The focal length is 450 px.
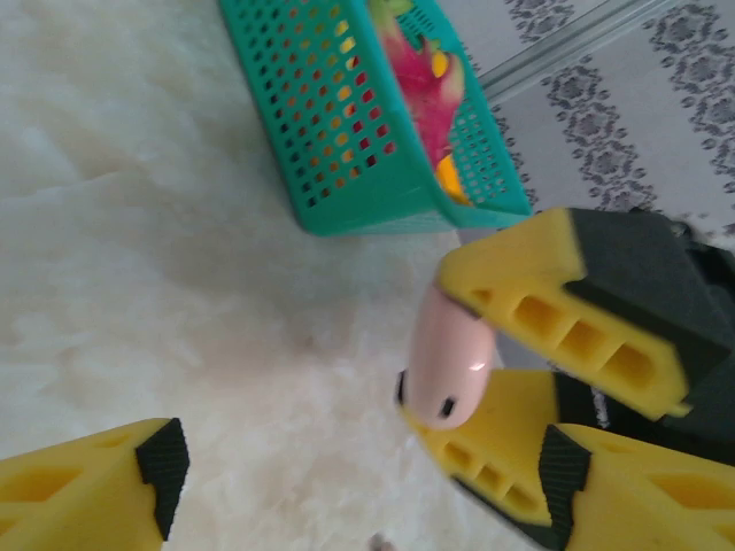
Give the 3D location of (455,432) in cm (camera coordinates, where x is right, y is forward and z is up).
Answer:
(3.2, 15.0, -5.1)

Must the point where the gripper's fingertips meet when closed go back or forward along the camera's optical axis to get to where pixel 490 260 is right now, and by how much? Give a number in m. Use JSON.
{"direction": "forward", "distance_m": 0.026}

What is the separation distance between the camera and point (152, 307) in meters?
0.191

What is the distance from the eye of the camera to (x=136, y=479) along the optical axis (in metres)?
0.076

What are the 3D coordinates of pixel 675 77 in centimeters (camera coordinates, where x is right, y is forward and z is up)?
(40.1, 56.7, 25.6)

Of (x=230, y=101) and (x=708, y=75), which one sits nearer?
(x=230, y=101)

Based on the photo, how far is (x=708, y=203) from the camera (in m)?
0.547

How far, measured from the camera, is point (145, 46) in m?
0.243

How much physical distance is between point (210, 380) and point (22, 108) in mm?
132

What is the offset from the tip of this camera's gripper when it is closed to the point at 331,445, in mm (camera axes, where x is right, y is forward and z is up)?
(-17, 159, -59)

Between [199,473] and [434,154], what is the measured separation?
0.270 meters

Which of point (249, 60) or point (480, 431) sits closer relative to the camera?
point (480, 431)

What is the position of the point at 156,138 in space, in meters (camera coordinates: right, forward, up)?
(-0.102, 0.226, 0.071)

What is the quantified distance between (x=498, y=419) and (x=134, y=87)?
0.229m

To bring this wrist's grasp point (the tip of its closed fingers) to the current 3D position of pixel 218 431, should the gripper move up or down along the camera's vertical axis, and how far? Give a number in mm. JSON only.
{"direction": "down", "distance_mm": 32}

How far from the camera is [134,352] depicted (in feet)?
0.581

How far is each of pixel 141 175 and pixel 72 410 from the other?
4.35 inches

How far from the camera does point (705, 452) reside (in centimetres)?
11.4

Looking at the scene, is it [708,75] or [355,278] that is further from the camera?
[708,75]

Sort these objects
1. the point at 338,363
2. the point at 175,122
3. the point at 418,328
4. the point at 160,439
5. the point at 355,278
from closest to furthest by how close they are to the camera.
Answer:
the point at 160,439
the point at 418,328
the point at 175,122
the point at 338,363
the point at 355,278

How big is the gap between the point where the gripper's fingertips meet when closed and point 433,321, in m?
0.044

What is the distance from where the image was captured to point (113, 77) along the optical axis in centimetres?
21.7

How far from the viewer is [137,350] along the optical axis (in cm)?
17.8

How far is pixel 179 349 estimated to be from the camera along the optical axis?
0.194 metres

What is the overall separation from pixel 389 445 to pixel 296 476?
9.4cm

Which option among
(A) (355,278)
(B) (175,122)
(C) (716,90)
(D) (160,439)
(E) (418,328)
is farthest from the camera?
(C) (716,90)
